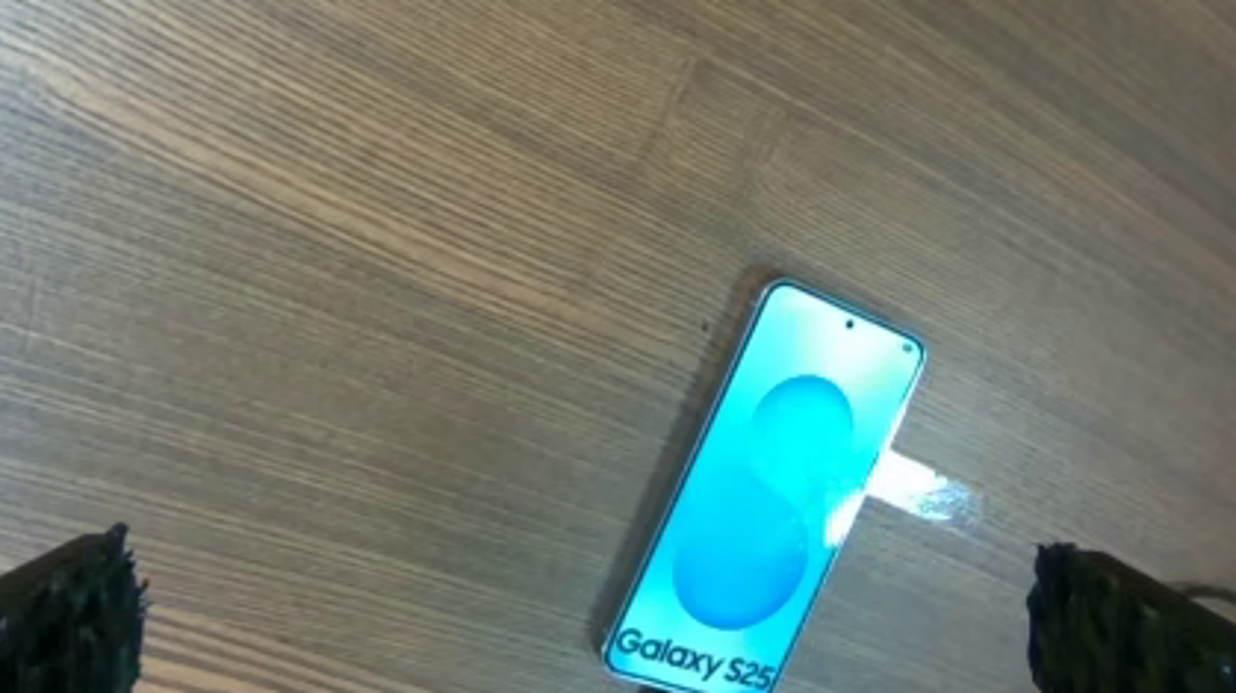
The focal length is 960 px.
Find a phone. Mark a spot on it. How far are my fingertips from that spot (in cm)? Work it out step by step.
Where the fingertips would meet: pixel (594, 594), depth: about 9.5 cm
Phone: pixel (827, 367), depth: about 32.9 cm
Forward = object depth - fingertip depth = 32.9 - 9.5 = 23.4 cm
Right of the fingertips: about 7.8 cm
Down from the fingertips: about 0.4 cm
Distance = sqrt(forward^2 + right^2 + down^2) = sqrt(23.4^2 + 7.8^2 + 0.4^2) = 24.7 cm
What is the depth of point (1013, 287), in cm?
36.0
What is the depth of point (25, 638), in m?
0.078
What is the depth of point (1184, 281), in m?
0.387
